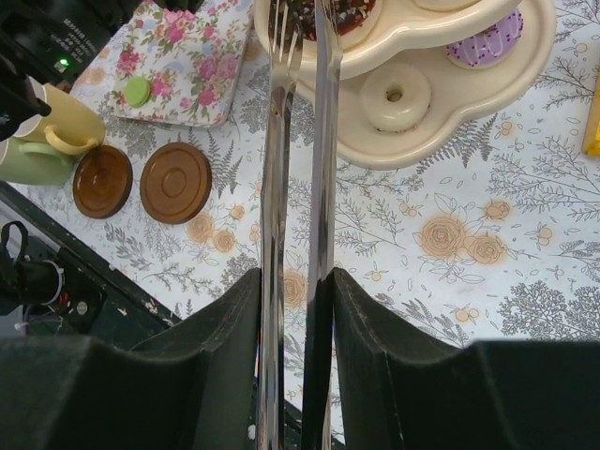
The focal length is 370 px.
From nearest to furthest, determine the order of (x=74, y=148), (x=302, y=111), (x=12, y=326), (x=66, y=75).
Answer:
(x=66, y=75) < (x=302, y=111) < (x=74, y=148) < (x=12, y=326)

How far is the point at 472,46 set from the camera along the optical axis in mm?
345

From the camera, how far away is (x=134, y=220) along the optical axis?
0.52 metres

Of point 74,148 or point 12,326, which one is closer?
point 74,148

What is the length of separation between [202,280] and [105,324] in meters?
0.18

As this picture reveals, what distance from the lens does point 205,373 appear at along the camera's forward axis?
0.197ft

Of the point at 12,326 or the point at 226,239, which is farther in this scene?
the point at 12,326

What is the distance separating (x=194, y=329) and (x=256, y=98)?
16.73 inches

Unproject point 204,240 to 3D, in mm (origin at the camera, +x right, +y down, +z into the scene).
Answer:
(-121, 14, 468)

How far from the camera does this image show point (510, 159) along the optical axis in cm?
35.1

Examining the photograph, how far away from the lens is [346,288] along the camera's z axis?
118 millimetres

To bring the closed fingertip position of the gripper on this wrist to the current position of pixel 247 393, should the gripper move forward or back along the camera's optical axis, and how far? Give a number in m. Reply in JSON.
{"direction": "back", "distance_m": 0.044}

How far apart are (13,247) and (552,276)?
74.6 cm

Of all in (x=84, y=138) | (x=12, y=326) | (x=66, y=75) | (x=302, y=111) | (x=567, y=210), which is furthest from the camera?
(x=12, y=326)

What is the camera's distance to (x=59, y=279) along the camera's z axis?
0.53 meters

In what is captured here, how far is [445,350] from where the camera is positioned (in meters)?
0.07

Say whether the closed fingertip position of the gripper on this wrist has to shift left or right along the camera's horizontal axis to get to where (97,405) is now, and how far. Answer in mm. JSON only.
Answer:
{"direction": "left", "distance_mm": 18}

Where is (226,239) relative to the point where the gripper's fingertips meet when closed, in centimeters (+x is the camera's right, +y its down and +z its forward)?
(-9.0, -0.6, 30.7)

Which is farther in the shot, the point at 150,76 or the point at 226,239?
the point at 150,76

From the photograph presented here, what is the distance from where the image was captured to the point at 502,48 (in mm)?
344

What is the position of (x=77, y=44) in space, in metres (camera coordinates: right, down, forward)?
(-0.153, -0.127, 0.251)

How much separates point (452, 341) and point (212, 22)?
1.632 ft

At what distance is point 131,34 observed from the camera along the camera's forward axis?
54.8 centimetres

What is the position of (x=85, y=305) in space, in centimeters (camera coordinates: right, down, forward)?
(-30.8, 10.9, 52.4)

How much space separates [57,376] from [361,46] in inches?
11.16

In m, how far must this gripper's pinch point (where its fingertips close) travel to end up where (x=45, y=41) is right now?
0.23
